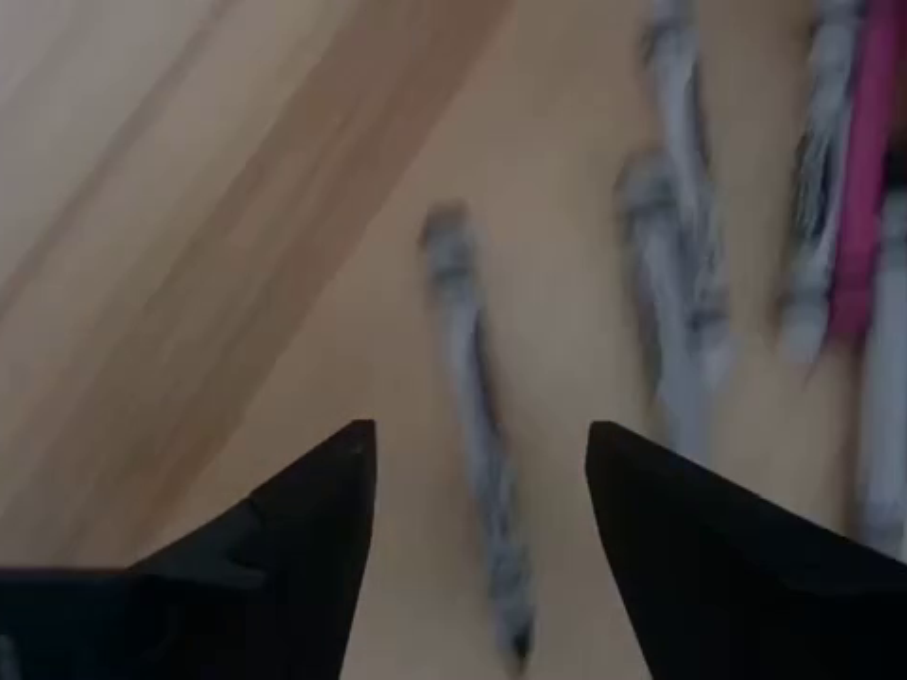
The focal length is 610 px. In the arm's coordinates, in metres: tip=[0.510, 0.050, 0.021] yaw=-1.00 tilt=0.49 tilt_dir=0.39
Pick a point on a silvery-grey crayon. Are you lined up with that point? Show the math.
Silvery-grey crayon: at (475, 454)
Where the gripper would land: (475, 449)
Gap right in the image ≈ 0.000 m
Gap up in the image ≈ -0.001 m
Image right, in the arm's axes = (cos(yaw), sin(yaw)) = (cos(-1.00), sin(-1.00)) = (0.540, -0.841)
Image up, in the arm's axes = (-sin(yaw), cos(yaw)) = (0.841, 0.540)
Move = gap right · image right + gap up · image up = 0.000 · (0.540, -0.841) + (-0.001) · (0.841, 0.540) = (-0.001, -0.001) m
Target = tip + move = (0.510, 0.050) + (-0.001, -0.001) = (0.509, 0.049) m
Distance to move = √((-0.001)² + (-0.001)²) = 0.001 m
Lined up (within 0.02 m)? 0.001 < 0.02, so yes
